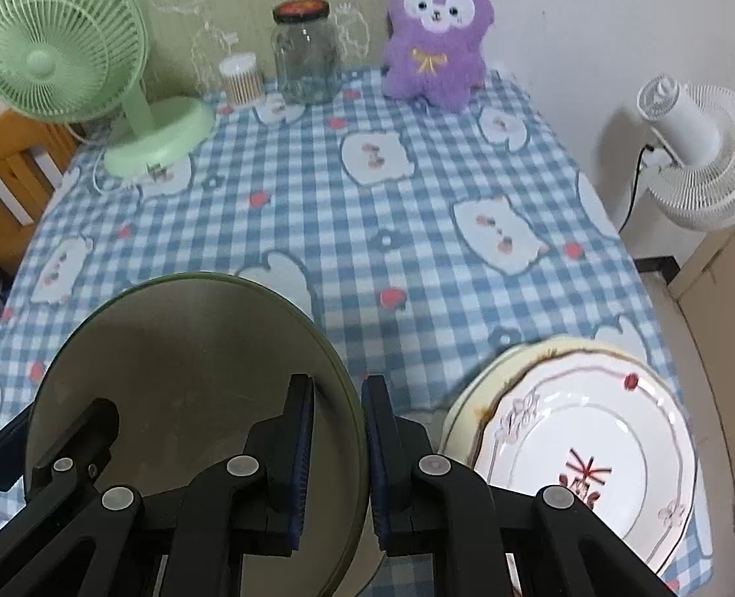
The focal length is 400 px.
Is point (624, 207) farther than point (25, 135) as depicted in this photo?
Yes

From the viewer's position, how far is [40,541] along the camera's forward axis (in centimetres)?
6.0

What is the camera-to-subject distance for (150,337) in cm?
13.9

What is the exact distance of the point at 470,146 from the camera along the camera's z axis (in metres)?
0.450

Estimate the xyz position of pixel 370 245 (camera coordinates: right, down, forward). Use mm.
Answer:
(3, -49, 372)

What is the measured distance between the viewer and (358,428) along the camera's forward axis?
9.9cm

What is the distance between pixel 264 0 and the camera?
43.0 cm

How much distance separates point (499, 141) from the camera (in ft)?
1.476

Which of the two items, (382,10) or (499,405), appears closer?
(499,405)

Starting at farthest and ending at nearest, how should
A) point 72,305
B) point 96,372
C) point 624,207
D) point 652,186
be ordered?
1. point 624,207
2. point 652,186
3. point 72,305
4. point 96,372

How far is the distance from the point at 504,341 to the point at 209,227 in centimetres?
30.5

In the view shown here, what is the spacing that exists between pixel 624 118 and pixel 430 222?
0.624 meters

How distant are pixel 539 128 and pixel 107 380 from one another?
1.709 ft

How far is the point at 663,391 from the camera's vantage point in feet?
0.762

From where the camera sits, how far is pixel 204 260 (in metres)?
0.367

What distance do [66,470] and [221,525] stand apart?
6.6 cm

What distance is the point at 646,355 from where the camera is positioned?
0.991ft

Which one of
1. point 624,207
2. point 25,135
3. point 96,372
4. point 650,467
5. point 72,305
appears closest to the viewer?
point 96,372

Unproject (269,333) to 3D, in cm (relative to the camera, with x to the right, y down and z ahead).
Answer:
(-3.2, 1.2, 13.0)

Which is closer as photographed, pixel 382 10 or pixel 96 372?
pixel 96 372

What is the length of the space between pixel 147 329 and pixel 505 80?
1.998 ft

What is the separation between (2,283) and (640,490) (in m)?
1.222

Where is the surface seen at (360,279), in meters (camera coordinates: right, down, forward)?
(-0.006, -0.016, 0.352)
